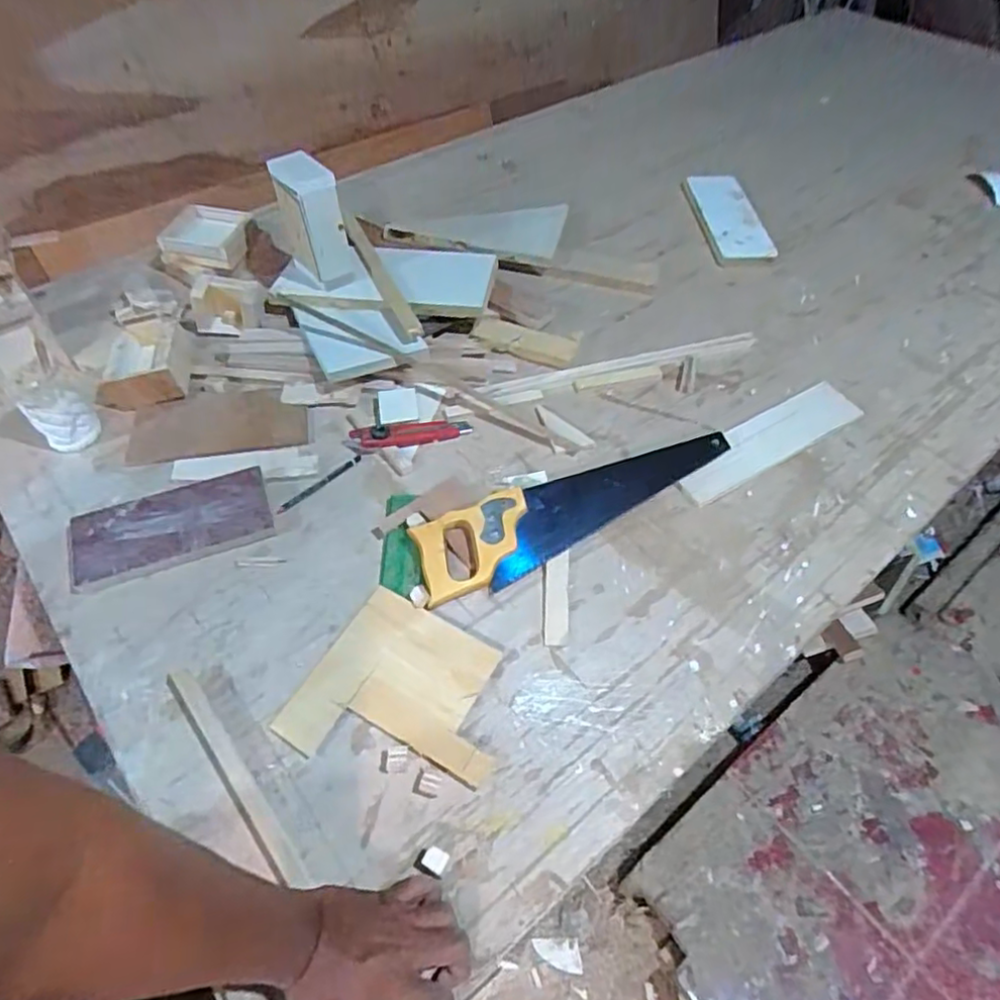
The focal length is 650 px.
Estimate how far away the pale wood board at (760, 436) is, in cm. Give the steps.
Edge pixels: (681, 489), (846, 396)
True span ≈ 24.3 cm
Span in pixels = √((846 − 681)² + (489 − 396)²) = 189 px
Distance = focal length × true span ÷ span in pixels = 650 × 24.3 ÷ 189 = 83.6 cm
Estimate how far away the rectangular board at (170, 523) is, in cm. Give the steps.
Edge pixels: (67, 559), (268, 498)
True span ≈ 23.8 cm
Span in pixels = √((268 − 67)² + (559 − 498)²) = 210 px
Distance = focal length × true span ÷ span in pixels = 650 × 23.8 ÷ 210 = 73.7 cm
